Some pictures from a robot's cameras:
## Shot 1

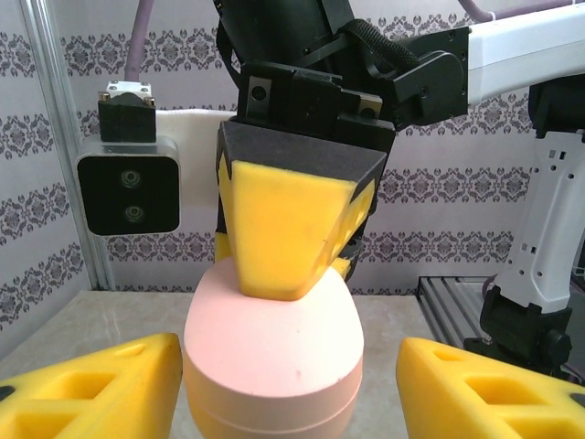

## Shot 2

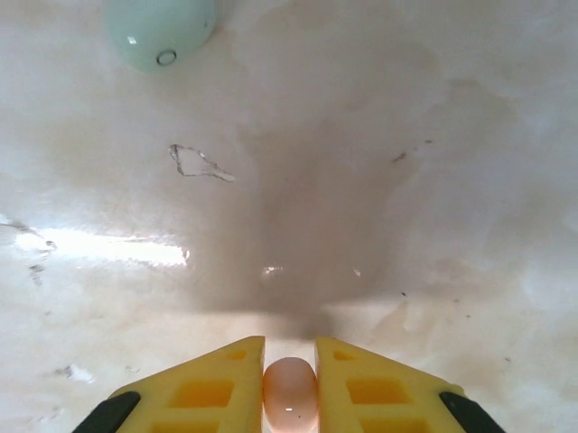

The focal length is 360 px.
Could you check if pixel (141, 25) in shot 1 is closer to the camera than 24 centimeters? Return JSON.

{"answer": true}

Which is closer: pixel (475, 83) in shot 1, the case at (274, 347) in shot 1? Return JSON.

{"answer": "case at (274, 347) in shot 1"}

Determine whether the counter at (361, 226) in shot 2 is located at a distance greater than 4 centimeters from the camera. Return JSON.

{"answer": true}

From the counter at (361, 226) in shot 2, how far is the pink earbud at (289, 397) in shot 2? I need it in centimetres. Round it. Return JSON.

{"answer_cm": 5}

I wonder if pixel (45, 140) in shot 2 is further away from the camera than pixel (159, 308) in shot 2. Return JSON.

{"answer": false}

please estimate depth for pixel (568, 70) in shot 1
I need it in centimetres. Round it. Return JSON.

{"answer_cm": 30}

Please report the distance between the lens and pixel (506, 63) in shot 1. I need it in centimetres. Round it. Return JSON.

{"answer_cm": 26}

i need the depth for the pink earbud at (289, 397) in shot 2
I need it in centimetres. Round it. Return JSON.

{"answer_cm": 9}

